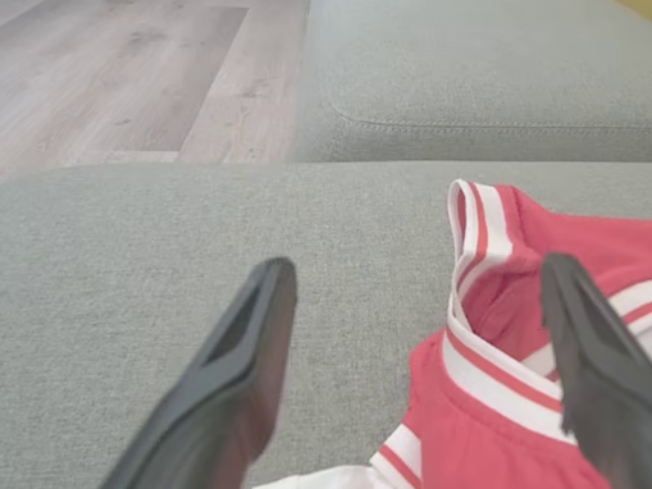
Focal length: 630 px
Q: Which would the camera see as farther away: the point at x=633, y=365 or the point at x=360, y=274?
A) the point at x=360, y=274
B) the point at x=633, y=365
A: A
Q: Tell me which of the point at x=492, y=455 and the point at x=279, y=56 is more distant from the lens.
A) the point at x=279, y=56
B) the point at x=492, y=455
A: A
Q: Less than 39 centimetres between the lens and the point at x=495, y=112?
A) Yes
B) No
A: B
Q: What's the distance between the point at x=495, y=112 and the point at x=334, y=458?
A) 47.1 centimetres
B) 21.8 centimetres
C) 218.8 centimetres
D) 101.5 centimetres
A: A
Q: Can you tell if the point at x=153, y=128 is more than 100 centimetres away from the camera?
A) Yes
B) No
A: A
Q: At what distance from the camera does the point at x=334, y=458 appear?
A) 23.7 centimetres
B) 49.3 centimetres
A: A
